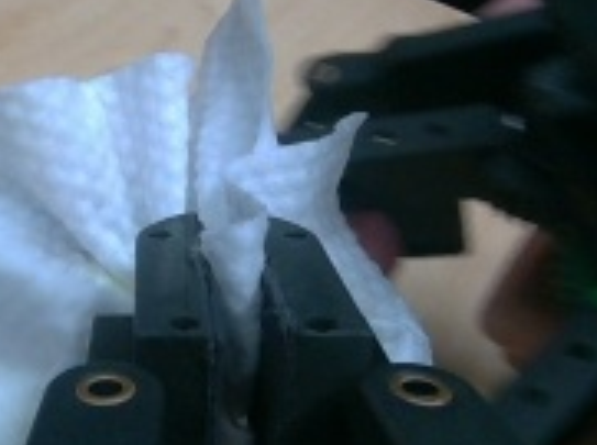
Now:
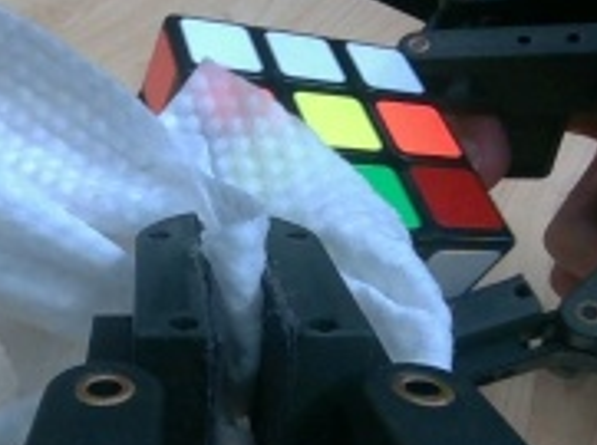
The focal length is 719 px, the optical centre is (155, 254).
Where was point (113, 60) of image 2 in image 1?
[77, 69]
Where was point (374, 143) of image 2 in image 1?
moved
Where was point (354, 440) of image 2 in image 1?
on the gripper
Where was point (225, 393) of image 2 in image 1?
on the gripper
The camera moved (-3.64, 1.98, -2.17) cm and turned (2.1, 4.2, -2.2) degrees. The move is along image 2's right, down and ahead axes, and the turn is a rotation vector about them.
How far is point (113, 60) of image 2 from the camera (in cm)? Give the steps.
Same point in image 1: (77, 69)
Lens distortion: small
With the camera's turn undone = (77, 69) rotated by (-2.1, -4.2, 2.2) degrees = (31, 91)
Parallax in x = 31 − 113 = -82 px
Pixels from centre = 31 − 155 = -124 px
Depth = (focal length × move right − pixels from centre × move ahead) ÷ parallax = (719 × (-3.64) − (-124) × (-2.17)) ÷ (-82) = (-2617.16 − 269.08) ÷ (-82) = -2886.24 ÷ (-82) = 35.2 cm
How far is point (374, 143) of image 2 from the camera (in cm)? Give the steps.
Same point in image 1: it moved, so can't triangulate
Depth ≈ 13.8 cm
